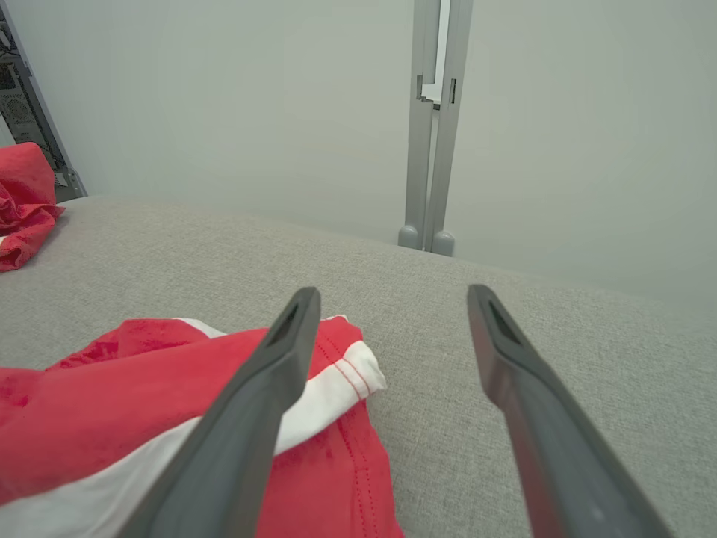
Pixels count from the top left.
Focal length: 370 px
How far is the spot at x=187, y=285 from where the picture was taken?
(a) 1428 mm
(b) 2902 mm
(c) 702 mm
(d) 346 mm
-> d
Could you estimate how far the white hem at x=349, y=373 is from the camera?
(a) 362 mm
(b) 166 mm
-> b
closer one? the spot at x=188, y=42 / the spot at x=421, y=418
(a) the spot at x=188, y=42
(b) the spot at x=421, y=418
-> b
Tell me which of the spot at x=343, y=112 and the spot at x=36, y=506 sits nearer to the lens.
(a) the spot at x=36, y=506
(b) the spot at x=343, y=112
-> a
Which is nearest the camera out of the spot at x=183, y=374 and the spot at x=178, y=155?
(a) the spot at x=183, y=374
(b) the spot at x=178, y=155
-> a
